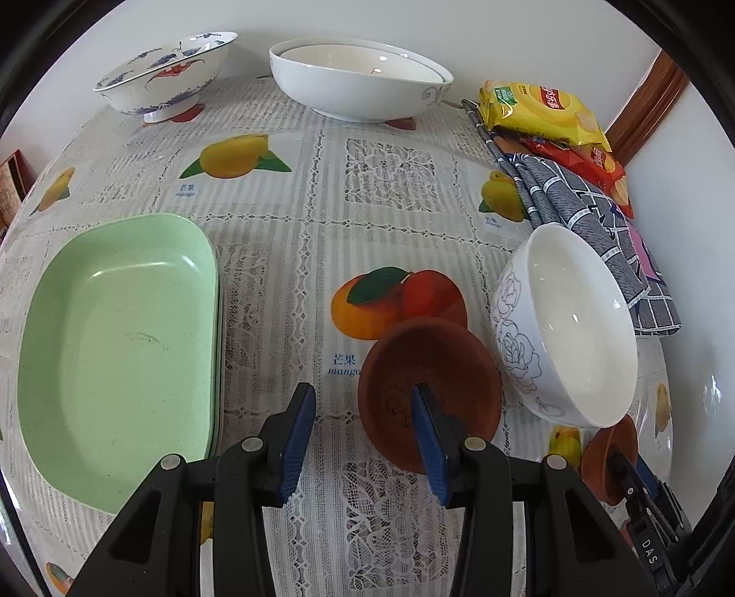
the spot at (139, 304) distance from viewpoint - 11.8 centimeters
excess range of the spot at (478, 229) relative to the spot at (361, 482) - 8.1 centimeters
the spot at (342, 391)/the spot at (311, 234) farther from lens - the spot at (311, 234)
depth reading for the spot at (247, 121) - 21.1 centimeters
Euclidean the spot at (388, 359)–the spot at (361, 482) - 6.4 centimeters
